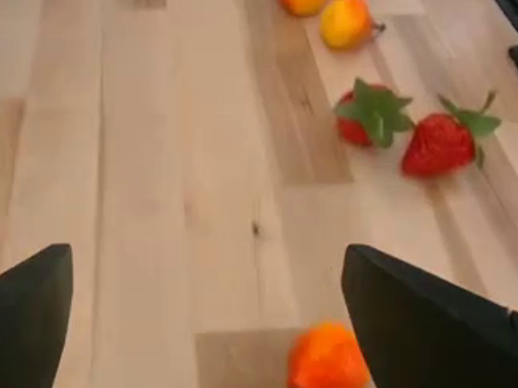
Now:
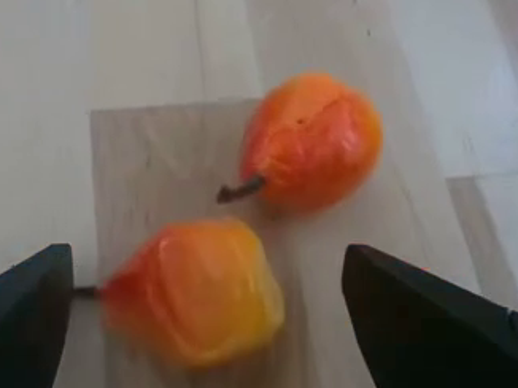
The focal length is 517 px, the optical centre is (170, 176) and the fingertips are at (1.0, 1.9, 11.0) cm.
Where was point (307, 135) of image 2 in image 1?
[324, 366]
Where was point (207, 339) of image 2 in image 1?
out of view
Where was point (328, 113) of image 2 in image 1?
[336, 352]
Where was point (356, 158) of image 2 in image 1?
[354, 379]
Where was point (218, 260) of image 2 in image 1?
out of view
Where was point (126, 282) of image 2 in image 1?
out of view
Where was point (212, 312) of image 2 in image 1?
out of view
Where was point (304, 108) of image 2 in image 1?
[322, 348]
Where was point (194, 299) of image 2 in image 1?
out of view
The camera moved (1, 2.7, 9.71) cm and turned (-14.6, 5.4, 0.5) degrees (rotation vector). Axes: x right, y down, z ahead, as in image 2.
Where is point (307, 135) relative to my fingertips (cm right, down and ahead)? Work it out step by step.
Same point in image 1: (324, 366)
Lens distortion: small
Without the rotation = (324, 366) rotated by (14.6, -5.4, -0.5) degrees = (266, 223)
Disparity in y = 223 - 135 = 88 px
Pixels from centre = 223 - 176 = 47 px
Depth = (focal length * move down - pixels from centre * move ahead) / disparity = (517 * 2.7 - 47 * 9.71) / 88 = (1395.9 - 456.37) / 88 = 939.53 / 88 = 10.7 cm
Right of the camera = (x - centre x) * depth / focal length = (307 - 170) * 10.7 / 517 = 2.8 cm
Down from the camera = (y - centre y) * depth / focal length = (135 - 176) * 10.7 / 517 = -0.8 cm
From the fingertips = (right, down, depth) - fingertips = (2.8, -0.8, 10.7) - (1.0, 1.9, 11.0) = (1.8, -2.7, -0.3) cm
Is that point where the fingertips would close? no
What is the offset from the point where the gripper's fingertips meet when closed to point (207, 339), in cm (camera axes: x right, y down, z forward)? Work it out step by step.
Same point in image 1: out of view, so can't triangulate
Depth by eye: about 9.0 cm
Right of the camera = (x - centre x) * depth / focal length = (207 - 170) * 9.0 / 517 = 0.6 cm
Down from the camera = (y - centre y) * depth / focal length = (339 - 176) * 9.0 / 517 = 2.8 cm
From the fingertips = (right, down, depth) - fingertips = (0.6, 2.8, 9.0) - (1.0, 1.9, 11.0) = (-0.4, 0.9, -2.0) cm
Is that point where the fingertips would close? yes
